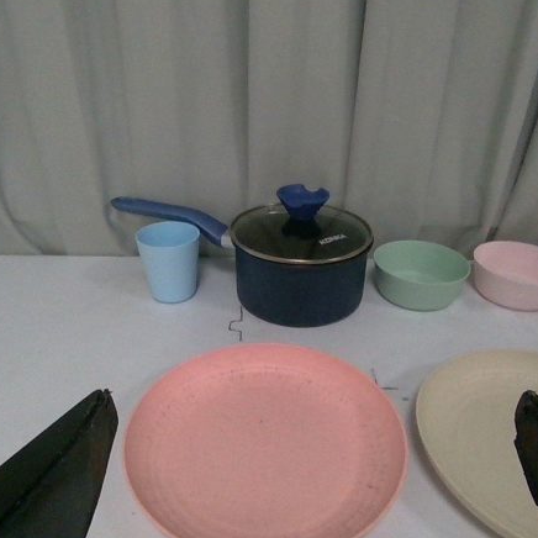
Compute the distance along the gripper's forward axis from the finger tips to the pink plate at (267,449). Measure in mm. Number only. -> 216
